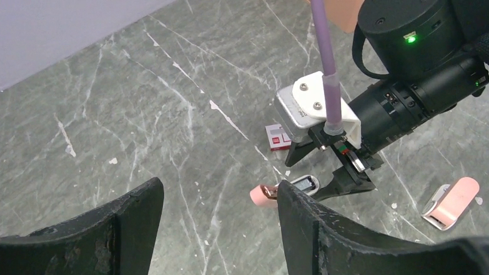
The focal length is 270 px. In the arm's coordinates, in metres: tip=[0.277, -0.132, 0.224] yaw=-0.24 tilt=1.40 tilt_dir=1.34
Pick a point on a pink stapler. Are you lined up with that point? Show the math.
Pink stapler: pixel (452, 198)
Spot straight below the gripper: (236, 250)
Error right in the picture ≈ 0.254 m
Error up in the picture ≈ 0.051 m
Picture right, in the arm's axes = (cos(yaw), sin(yaw)) = (cos(-0.24), sin(-0.24)) = (0.971, -0.238)
Picture up, in the arm's axes = (-sin(yaw), cos(yaw)) = (0.238, 0.971)
Move = error right × picture right + error up × picture up = 0.254 × (0.971, -0.238) + 0.051 × (0.238, 0.971) = (0.259, -0.011) m
Goal = tip + move = (0.277, -0.132) + (0.259, -0.011) = (0.536, -0.143) m
Length of the move = √(0.259² + (-0.011)²) = 0.259 m
Lined up (within 0.02 m)? 0.259 ≥ 0.02, so no
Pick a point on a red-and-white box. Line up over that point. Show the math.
Red-and-white box: pixel (280, 140)
Spot straight below the gripper: (236, 250)
Error right in the picture ≈ 0.063 m
Error up in the picture ≈ 0.147 m
Picture right, in the arm's axes = (cos(yaw), sin(yaw)) = (cos(-0.24), sin(-0.24)) = (0.971, -0.238)
Picture up, in the arm's axes = (-sin(yaw), cos(yaw)) = (0.238, 0.971)
Move = error right × picture right + error up × picture up = 0.063 × (0.971, -0.238) + 0.147 × (0.238, 0.971) = (0.096, 0.128) m
Goal = tip + move = (0.277, -0.132) + (0.096, 0.128) = (0.373, -0.004) m
Length of the move = √(0.096² + 0.128²) = 0.160 m
Lined up to begin with (within 0.02 m)? 0.160 ≥ 0.02, so no
